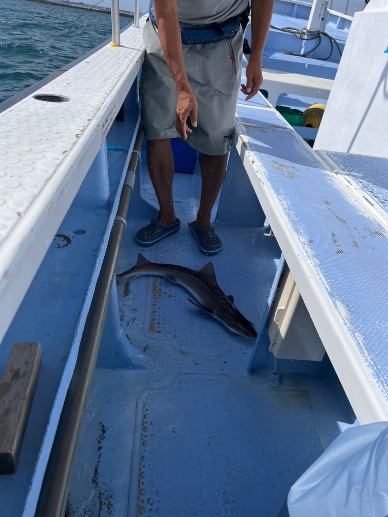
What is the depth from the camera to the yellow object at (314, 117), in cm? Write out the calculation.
Opposite edges: (317, 103), (317, 128)
Actual span parallel to the image plane ≈ 33.4 cm
Span in the image = 128 − 103 = 25 px
Focal length ≈ 370 px
Depth = focal length × actual span / span in the image = 370 × 33.4 / 25 = 494.3 cm
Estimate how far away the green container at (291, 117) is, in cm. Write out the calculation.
Opposite edges: (275, 108), (304, 115)
Actual span parallel to the image plane ≈ 39.1 cm
Span in the image = √((304 − 275)² + (115 − 108)²) = 30 px
Depth = focal length × actual span / span in the image = 370 × 39.1 / 30 = 482.2 cm
